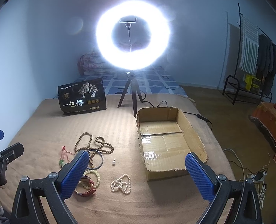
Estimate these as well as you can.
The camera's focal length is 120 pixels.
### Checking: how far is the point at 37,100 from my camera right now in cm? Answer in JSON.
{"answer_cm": 56.9}

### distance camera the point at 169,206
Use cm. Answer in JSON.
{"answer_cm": 20.2}

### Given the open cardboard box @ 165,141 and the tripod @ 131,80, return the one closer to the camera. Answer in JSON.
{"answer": "open cardboard box"}

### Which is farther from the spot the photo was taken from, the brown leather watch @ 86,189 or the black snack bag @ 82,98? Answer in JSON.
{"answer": "black snack bag"}

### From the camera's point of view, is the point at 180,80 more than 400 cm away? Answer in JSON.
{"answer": false}

